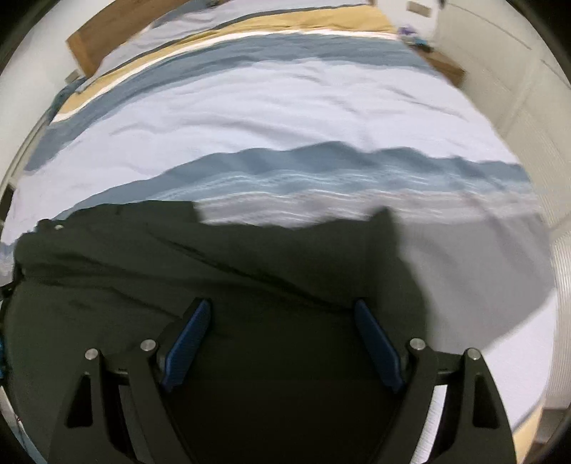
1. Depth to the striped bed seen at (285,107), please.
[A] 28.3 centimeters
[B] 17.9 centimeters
[A]
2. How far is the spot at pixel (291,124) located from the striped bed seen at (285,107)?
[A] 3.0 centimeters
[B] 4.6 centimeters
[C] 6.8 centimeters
[B]
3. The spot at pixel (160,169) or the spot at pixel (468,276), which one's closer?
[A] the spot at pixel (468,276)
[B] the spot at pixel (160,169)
[A]
